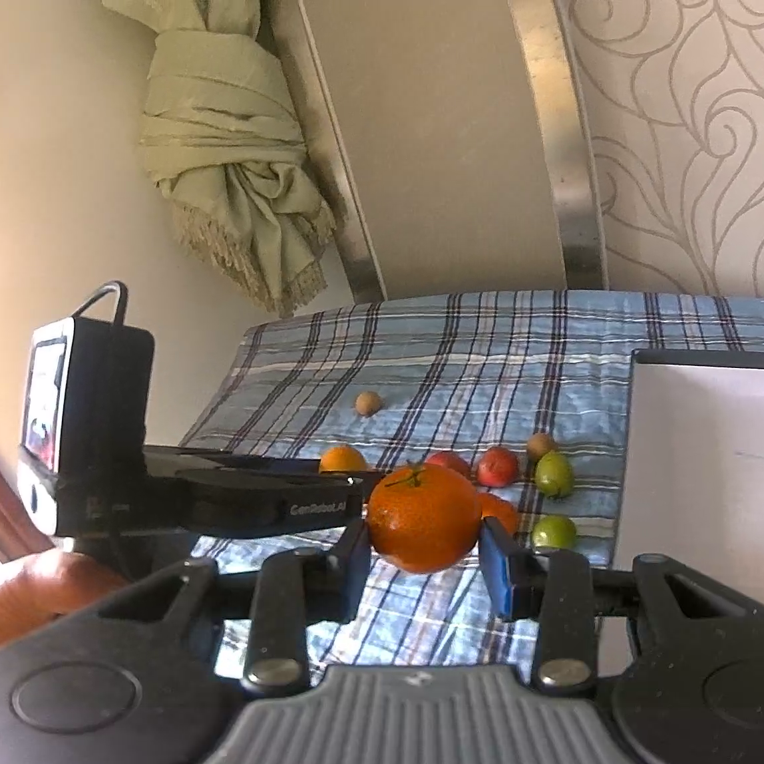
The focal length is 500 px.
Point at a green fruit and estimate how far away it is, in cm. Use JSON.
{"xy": [552, 470], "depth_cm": 32.9}
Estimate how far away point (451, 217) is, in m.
0.653
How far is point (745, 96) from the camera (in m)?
0.436
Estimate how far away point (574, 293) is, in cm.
54.3
